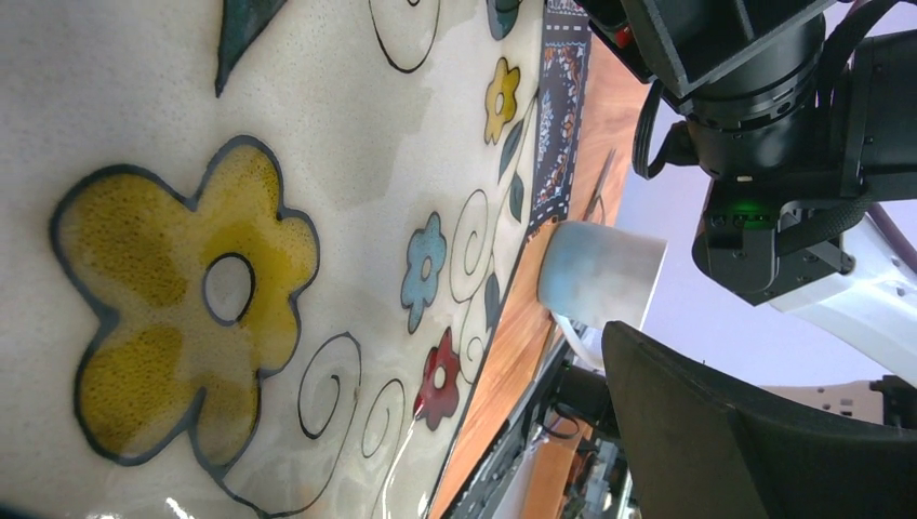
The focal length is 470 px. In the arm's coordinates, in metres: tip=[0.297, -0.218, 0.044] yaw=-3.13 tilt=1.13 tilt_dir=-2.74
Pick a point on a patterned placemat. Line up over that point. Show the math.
Patterned placemat: at (565, 40)
Going straight down, the gripper lands at: (371, 290)
Error right in the picture ≈ 0.164 m
Error up in the picture ≈ 0.070 m
Picture right, in the arm's axes = (cos(yaw), sin(yaw)) = (cos(-3.13), sin(-3.13)) = (-1.000, -0.012)
Picture up, in the arm's axes = (-sin(yaw), cos(yaw)) = (0.012, -1.000)
Move = error right * picture right + error up * picture up = 0.164 * (-1.000, -0.012) + 0.070 * (0.012, -1.000) = (-0.163, -0.072) m
New position = tip + move = (0.297, -0.218) + (-0.163, -0.072) = (0.134, -0.290) m
Length of the move = sqrt((-0.163)^2 + (-0.072)^2) = 0.178 m
Lined up before moving (within 0.02 m)? 0.178 >= 0.02, so no
